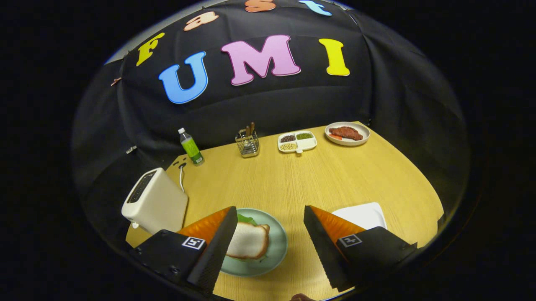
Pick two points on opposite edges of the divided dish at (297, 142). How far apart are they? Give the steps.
Physical span ≈ 15.6 cm
Opposite edges: (277, 145), (316, 140)
Span in the image = sqrt((316 - 277)^2 + (145 - 140)^2) = 39 px
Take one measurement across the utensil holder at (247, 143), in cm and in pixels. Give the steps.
Physical span ≈ 9.3 cm
Opposite edges: (237, 146), (258, 139)
Span in the image = sqrt((258 - 237)^2 + (146 - 139)^2) = 22 px
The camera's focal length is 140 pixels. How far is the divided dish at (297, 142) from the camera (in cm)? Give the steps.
Distance from the camera = focal length * physical span / span in the image = 140 * 15.6 / 39 = 56.0 cm
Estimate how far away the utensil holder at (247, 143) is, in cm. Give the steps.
Distance from the camera = focal length * physical span / span in the image = 140 * 9.3 / 22 = 59.2 cm
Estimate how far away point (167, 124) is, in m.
0.676
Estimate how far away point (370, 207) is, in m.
0.223
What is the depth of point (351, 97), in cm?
61.0
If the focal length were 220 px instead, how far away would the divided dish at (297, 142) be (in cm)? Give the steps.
Distance from the camera = focal length * physical span / span in the image = 220 * 15.6 / 39 = 88.0 cm
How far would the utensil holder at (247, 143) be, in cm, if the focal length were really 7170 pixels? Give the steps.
Distance from the camera = focal length * physical span / span in the image = 7170 * 9.3 / 22 = 3031.0 cm
